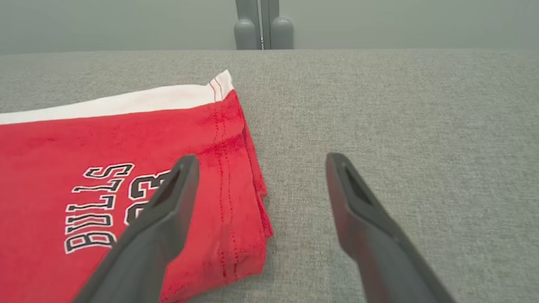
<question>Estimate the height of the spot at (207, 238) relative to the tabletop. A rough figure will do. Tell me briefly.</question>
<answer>Its height is 2 centimeters.</answer>
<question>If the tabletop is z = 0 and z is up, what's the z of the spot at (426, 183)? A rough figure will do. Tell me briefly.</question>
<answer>It's 0 centimeters up.</answer>
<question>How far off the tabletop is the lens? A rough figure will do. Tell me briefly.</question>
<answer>The camera is at 16 centimeters.</answer>
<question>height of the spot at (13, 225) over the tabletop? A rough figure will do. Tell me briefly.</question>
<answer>Its height is 2 centimeters.</answer>
